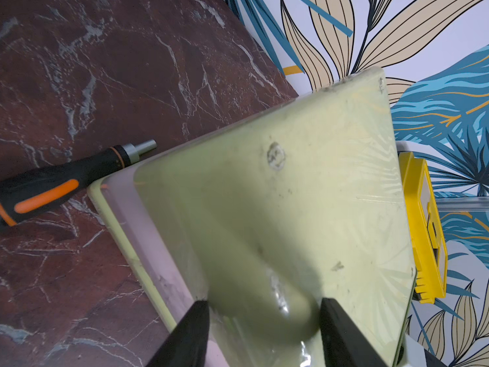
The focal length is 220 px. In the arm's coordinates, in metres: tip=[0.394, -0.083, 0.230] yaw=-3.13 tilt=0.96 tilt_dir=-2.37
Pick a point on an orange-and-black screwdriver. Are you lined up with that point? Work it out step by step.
Orange-and-black screwdriver: at (57, 179)
Going straight down, the gripper lands at: (263, 308)
Offset right in the picture: about -0.061 m
Offset up in the picture: about 0.066 m
Picture right, in the arm's axes = (cos(yaw), sin(yaw)) = (cos(-3.13), sin(-3.13)) = (-1.000, -0.012)
Picture up, in the arm's axes = (-sin(yaw), cos(yaw)) = (0.012, -1.000)
Move = offset right * picture right + offset up * picture up = -0.061 * (-1.000, -0.012) + 0.066 * (0.012, -1.000) = (0.062, -0.065) m
Target = tip + move = (0.394, -0.083) + (0.062, -0.065) = (0.456, -0.148) m
Distance to move = sqrt(0.062^2 + (-0.065)^2) = 0.090 m
Lined up (within 0.02 m)? 0.090 >= 0.02, so no
